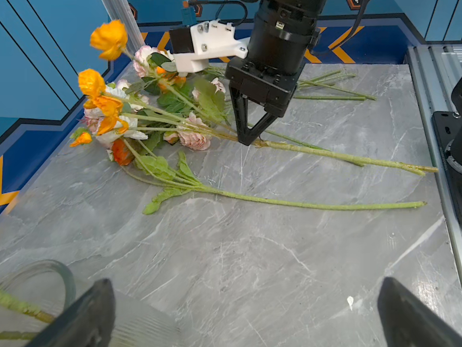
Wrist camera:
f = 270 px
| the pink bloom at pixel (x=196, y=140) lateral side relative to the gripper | Left |
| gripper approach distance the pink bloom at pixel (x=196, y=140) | 376 mm |
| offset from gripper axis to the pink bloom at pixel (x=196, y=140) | 86 mm to the left, 136 mm down |
